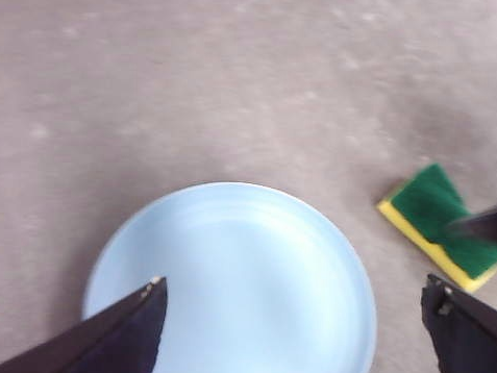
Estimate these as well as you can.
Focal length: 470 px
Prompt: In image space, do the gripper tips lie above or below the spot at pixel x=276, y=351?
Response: The gripper tips appear above the spot at pixel x=276, y=351 in the picture.

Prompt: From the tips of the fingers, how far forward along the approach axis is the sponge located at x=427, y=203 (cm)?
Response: The sponge located at x=427, y=203: 27.6 cm.

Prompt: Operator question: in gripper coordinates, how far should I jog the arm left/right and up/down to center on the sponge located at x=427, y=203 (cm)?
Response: Go 11.3 cm to the right and 7.8 cm down.

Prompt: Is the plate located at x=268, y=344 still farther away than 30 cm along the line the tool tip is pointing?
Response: no

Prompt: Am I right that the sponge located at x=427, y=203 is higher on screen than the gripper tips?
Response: Yes.

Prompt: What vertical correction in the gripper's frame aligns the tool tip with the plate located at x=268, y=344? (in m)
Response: The TCP, moving up or down in the gripper's frame to center on the plate located at x=268, y=344, needs to go 0.153 m down.

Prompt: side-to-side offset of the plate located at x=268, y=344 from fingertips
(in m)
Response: 0.021 m to the left or so.

